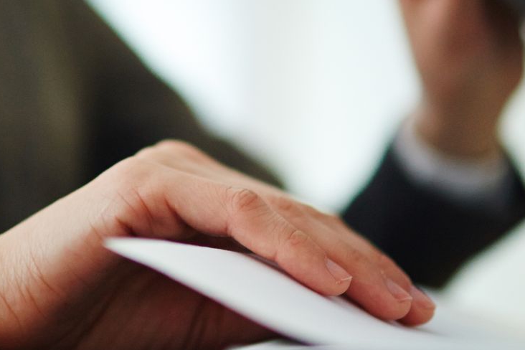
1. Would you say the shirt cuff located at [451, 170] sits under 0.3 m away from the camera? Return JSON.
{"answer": false}
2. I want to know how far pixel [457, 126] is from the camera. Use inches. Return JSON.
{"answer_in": 23.8}
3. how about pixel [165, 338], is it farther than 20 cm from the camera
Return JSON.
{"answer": true}
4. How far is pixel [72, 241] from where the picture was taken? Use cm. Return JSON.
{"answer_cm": 34.0}
